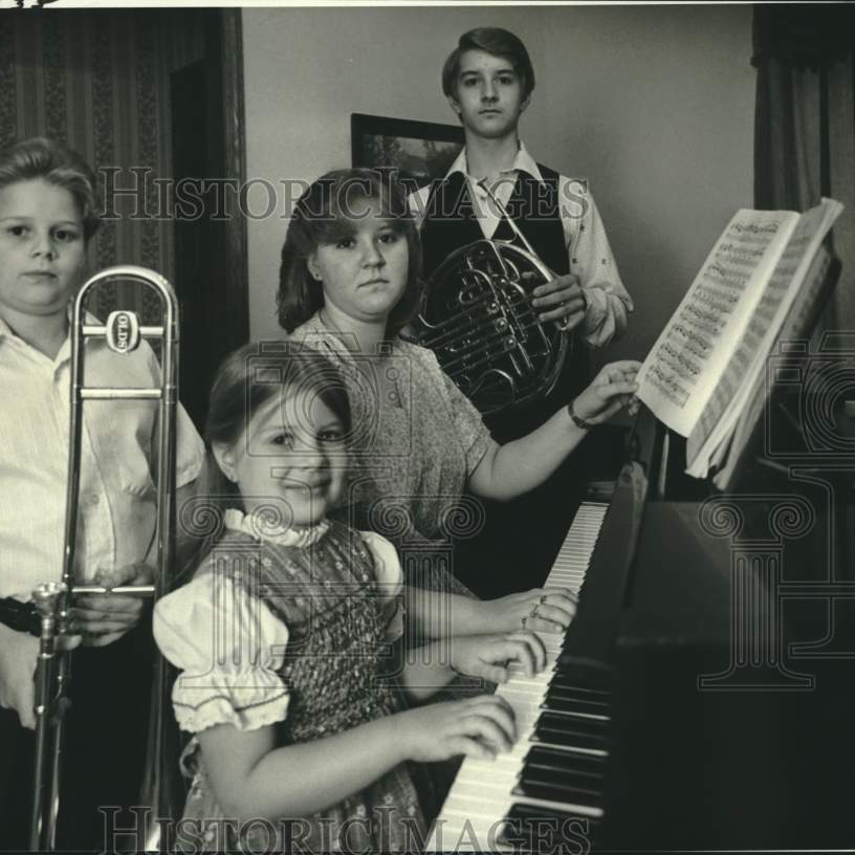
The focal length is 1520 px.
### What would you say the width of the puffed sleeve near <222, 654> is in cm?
The real-world width of the puffed sleeve near <222, 654> is close to 14 cm.

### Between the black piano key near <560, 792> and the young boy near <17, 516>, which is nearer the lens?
For the young boy near <17, 516> versus the black piano key near <560, 792>, closer to the camera is the black piano key.

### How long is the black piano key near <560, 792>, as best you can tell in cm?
The estimated length of the black piano key near <560, 792> is 9 cm.

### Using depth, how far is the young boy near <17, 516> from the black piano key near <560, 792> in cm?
The Euclidean distance from the young boy near <17, 516> to the black piano key near <560, 792> measures 68 cm.

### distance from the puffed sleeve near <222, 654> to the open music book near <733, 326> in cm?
Going straight from the puffed sleeve near <222, 654> to the open music book near <733, 326> covers 65 cm.

